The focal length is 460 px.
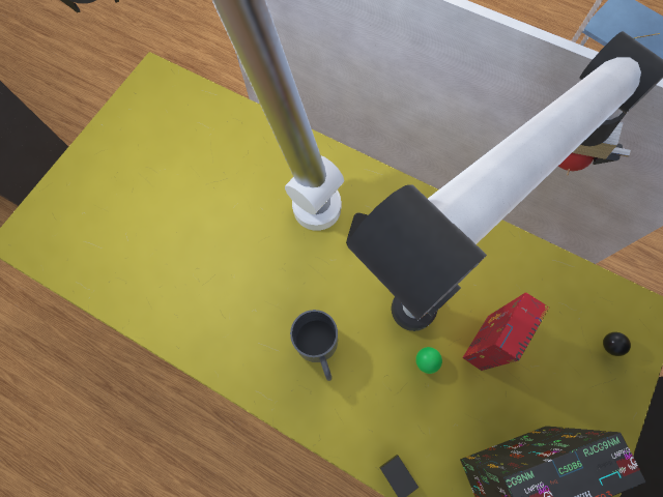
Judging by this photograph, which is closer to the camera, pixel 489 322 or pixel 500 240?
pixel 489 322

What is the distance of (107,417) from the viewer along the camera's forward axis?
4.411ft

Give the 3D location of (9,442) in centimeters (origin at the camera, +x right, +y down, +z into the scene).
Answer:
(-92.3, 55.8, 132.7)

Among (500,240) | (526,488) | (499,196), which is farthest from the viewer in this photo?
(500,240)

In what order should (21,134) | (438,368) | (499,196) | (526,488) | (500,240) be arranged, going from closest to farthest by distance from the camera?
1. (499,196)
2. (526,488)
3. (438,368)
4. (500,240)
5. (21,134)

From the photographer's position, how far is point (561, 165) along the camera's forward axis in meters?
0.732

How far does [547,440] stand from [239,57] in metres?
0.642

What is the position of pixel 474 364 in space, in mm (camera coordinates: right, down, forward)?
(239, 194, 769)

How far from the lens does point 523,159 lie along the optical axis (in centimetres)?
33.2

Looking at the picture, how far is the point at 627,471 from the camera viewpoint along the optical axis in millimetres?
532

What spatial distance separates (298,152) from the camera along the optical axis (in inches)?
26.37

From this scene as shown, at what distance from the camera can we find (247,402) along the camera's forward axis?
2.511ft

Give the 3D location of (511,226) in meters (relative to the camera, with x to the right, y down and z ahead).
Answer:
(0.334, -0.041, 0.859)

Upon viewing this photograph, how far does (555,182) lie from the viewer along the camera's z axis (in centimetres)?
110.8

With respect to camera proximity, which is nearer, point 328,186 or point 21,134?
point 328,186

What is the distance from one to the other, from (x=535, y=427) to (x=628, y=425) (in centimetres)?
15.0

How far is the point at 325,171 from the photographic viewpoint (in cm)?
75.4

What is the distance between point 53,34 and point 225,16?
1758 millimetres

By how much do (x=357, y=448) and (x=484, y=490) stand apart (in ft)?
0.644

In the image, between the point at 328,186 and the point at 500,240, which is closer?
the point at 328,186

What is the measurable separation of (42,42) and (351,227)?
1681 millimetres

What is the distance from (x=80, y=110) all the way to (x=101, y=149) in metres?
0.946

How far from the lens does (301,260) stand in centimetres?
84.5
